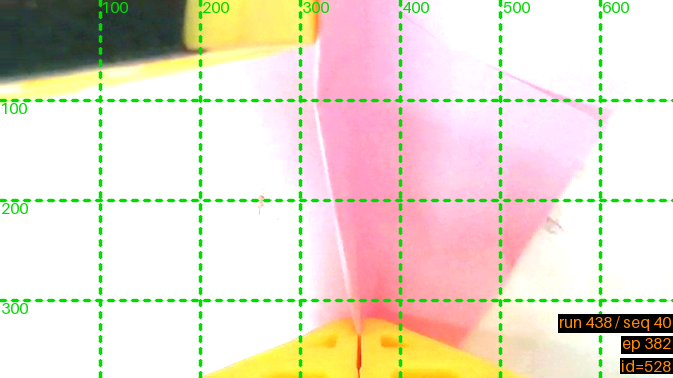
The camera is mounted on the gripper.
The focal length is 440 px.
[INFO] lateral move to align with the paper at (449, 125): Right: 0.7 in.
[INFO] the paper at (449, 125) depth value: 3.4 in.
